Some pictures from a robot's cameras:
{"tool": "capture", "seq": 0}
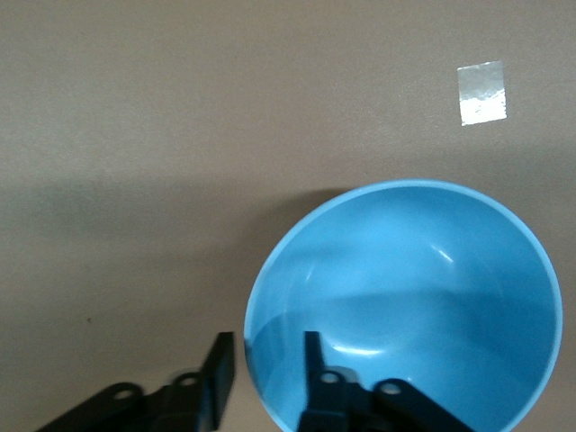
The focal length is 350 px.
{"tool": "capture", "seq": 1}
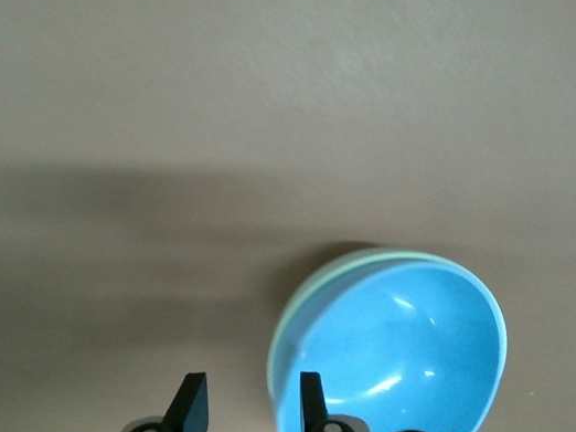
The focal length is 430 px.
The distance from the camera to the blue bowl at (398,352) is 10.5 inches.
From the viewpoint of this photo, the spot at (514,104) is 10.2 inches away.
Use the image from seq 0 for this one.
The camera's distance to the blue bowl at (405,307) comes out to 7.3 inches.
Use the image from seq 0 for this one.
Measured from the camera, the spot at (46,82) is 7.0 inches away.
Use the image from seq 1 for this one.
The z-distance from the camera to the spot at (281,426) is 7.9 inches.
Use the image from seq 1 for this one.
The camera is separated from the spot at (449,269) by 8.4 inches.
